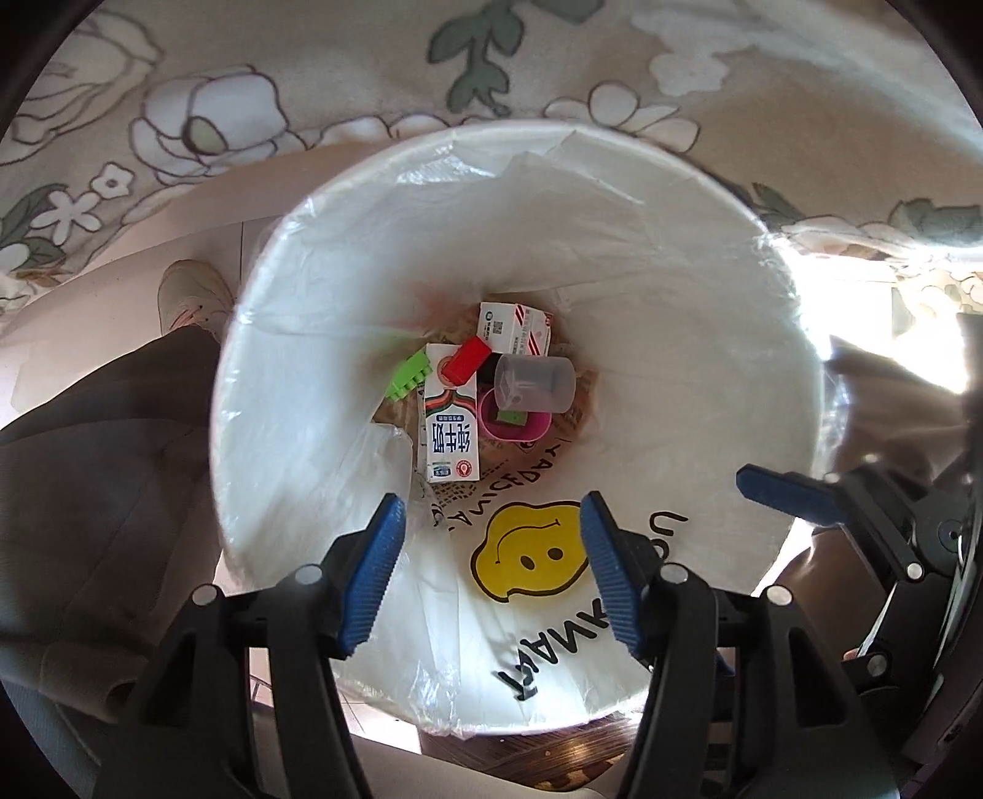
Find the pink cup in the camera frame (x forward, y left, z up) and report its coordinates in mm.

(346, -24, -14)

